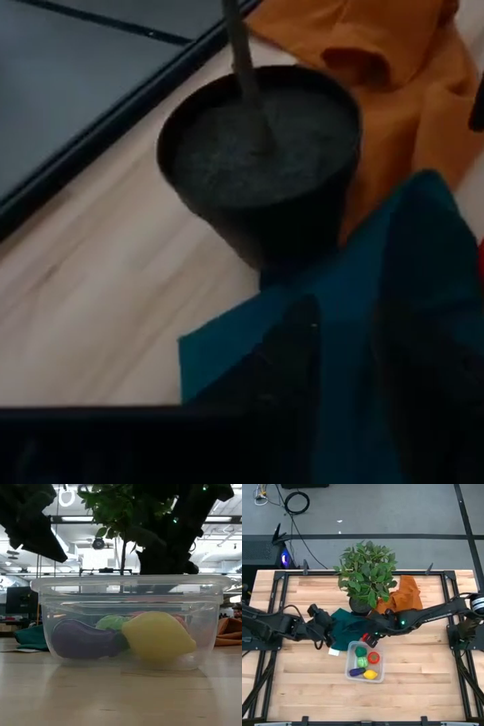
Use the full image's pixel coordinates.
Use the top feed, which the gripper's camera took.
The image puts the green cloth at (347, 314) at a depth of 8.0 inches.
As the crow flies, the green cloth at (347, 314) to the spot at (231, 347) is 3.2 inches.
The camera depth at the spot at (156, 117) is 17.8 inches.
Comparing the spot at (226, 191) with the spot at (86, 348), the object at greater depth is the spot at (86, 348).
